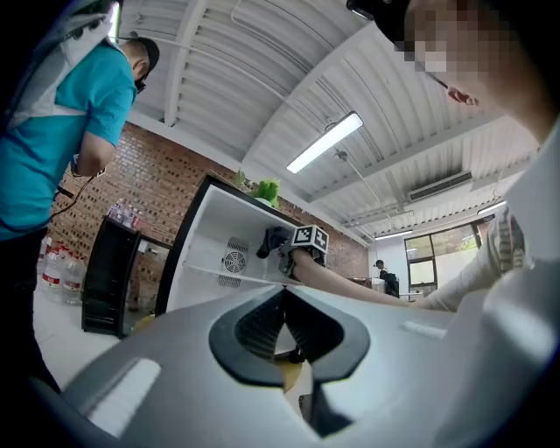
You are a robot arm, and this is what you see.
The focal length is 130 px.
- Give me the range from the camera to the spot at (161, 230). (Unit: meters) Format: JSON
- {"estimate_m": 1.278}
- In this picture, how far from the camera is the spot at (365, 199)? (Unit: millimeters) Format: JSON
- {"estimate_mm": 2775}
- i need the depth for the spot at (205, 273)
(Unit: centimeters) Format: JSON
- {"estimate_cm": 42.0}
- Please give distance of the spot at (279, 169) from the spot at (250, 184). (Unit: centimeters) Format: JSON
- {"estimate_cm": 66.5}
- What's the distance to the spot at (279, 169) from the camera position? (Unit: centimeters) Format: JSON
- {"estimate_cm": 246.5}
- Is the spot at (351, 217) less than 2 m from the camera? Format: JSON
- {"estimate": false}
